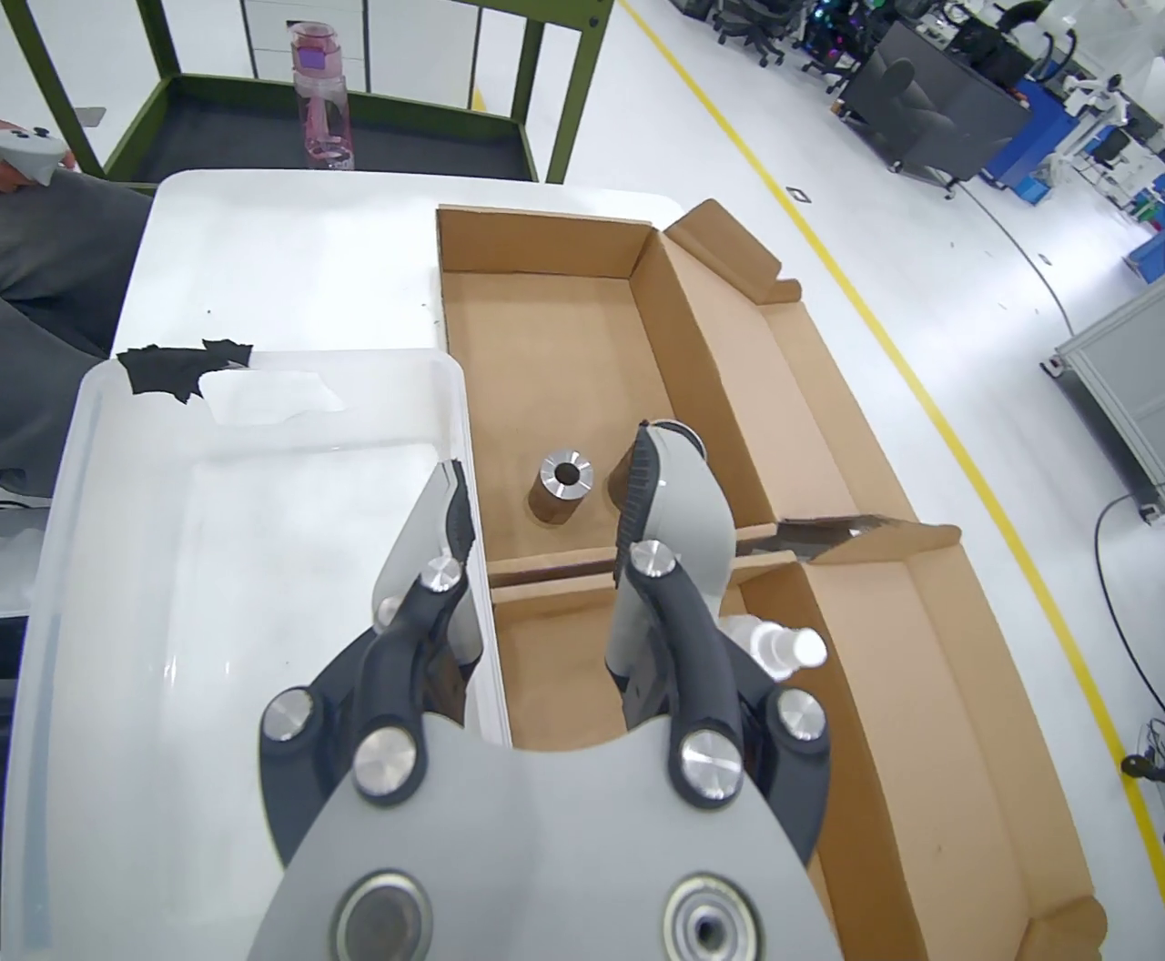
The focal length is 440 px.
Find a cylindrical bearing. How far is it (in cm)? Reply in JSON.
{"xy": [564, 479], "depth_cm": 31.5}
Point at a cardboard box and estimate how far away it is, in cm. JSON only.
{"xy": [584, 328], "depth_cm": 43.3}
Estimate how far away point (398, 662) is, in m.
0.071
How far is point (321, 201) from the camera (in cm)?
43.6
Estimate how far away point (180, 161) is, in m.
0.653
